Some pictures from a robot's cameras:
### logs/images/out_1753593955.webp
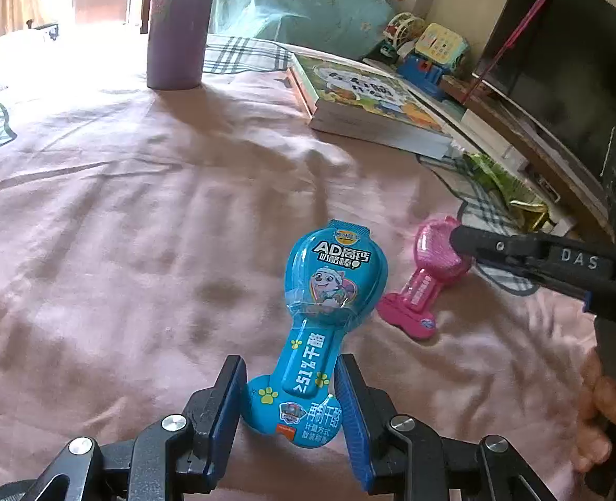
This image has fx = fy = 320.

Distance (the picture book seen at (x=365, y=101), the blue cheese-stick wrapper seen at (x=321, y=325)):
26.4 cm
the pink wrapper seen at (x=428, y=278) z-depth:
18.6 cm
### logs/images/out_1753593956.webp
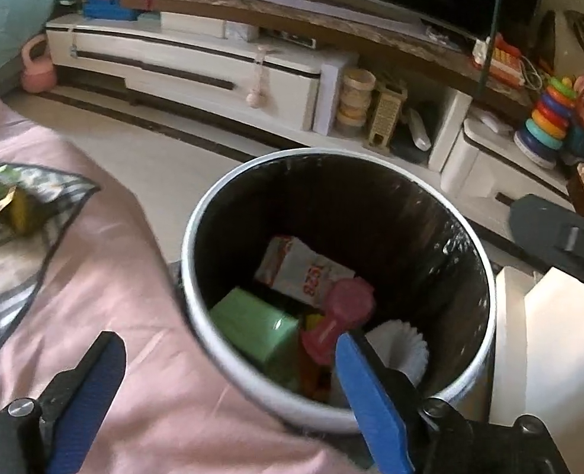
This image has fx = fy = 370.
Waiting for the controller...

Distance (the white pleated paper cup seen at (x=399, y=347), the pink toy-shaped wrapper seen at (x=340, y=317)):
6.0 cm
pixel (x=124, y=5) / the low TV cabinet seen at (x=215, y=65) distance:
40.9 cm
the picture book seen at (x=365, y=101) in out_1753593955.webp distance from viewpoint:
30.3 cm
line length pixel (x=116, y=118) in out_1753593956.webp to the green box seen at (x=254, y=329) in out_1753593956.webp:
123.5 cm
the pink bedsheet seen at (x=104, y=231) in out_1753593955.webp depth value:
15.2 cm
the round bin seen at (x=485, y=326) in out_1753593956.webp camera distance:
19.7 cm
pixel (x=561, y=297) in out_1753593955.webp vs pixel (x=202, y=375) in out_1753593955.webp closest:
pixel (x=202, y=375) in out_1753593955.webp
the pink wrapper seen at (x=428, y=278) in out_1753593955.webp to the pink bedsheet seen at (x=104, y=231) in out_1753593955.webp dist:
18.9 cm
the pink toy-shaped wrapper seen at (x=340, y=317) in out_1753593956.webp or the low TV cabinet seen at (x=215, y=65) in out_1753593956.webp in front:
the pink toy-shaped wrapper
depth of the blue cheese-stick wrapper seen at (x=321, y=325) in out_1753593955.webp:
12.1 cm
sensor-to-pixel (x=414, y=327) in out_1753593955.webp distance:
16.6 cm
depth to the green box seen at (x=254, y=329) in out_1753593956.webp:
19.4 cm
